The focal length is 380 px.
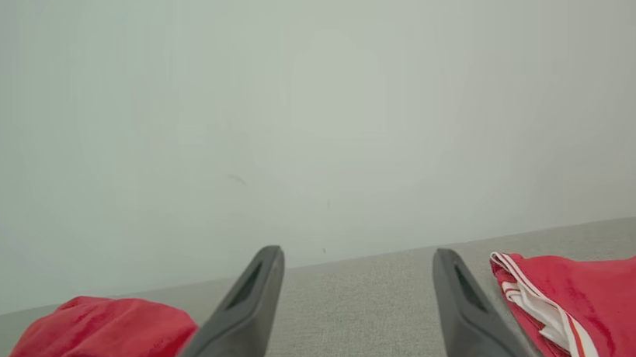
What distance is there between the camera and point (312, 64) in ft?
2.174

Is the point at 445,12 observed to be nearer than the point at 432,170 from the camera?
Yes

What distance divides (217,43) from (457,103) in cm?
41.9

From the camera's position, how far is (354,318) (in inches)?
13.29

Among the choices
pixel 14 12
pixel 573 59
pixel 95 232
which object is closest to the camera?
pixel 573 59

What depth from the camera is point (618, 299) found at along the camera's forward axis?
0.244 meters

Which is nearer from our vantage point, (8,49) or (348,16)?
(348,16)

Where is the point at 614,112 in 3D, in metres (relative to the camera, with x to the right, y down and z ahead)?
(0.515, -0.117, 0.615)

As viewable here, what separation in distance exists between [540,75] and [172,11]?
620 millimetres

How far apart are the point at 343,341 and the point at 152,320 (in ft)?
0.476

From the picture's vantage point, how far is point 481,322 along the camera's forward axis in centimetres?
7.8

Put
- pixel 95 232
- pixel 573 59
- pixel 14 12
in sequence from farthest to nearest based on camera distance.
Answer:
pixel 95 232
pixel 14 12
pixel 573 59

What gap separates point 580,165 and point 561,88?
0.490ft

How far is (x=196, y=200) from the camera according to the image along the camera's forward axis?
76.2 cm

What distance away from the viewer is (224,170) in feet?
2.417

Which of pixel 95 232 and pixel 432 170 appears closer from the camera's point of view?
pixel 432 170

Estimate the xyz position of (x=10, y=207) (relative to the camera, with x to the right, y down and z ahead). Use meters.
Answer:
(-0.615, 0.060, 0.818)

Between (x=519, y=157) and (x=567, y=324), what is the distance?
489 mm

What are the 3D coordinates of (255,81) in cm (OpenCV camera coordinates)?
(-10.5, -16.5, 68.4)

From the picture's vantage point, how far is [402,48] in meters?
0.635

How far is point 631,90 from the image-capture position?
0.600 m

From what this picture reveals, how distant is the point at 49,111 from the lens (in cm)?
74.7

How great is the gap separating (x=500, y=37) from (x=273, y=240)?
0.545 m
